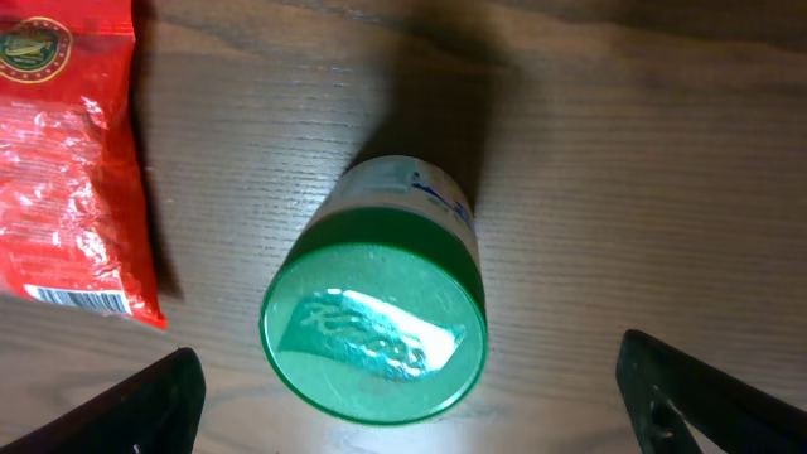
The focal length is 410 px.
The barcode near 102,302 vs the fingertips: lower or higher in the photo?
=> Higher.
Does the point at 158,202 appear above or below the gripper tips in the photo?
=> Above.
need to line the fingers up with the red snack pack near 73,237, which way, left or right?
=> Left.
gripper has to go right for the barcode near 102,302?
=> No.
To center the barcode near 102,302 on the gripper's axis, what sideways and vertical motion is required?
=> 5.6 inches to the left, 1.7 inches down.
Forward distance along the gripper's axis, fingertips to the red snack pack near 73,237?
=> 3.3 inches.
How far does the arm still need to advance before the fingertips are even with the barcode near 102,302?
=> 3.5 inches.
